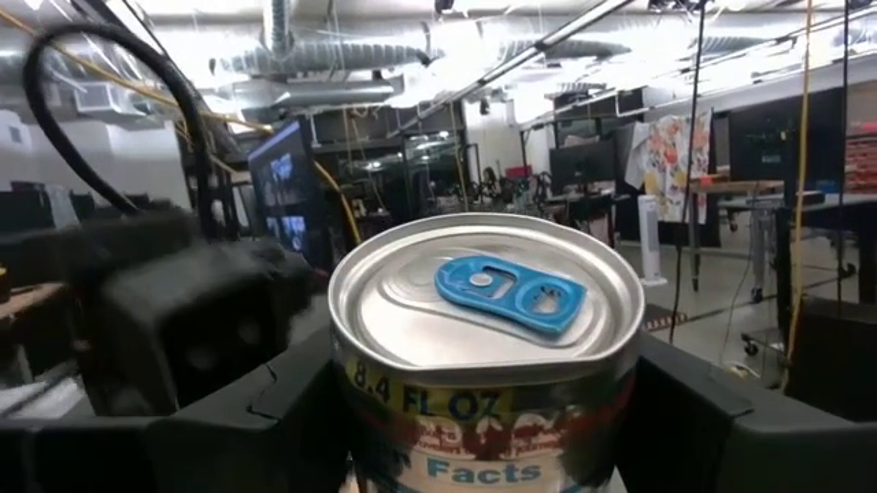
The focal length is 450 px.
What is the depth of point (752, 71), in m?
4.868
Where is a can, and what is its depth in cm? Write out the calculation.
Location: (487, 341)
Endpoints: (333, 352), (637, 352)
Apparent size = 637 − 333 = 304 px
True size ≈ 4.9 cm
Depth = focal length × true size / apparent size = 450 × 4.9 / 304 = 7.3 cm
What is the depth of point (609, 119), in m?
5.364
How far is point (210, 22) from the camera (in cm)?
406.8
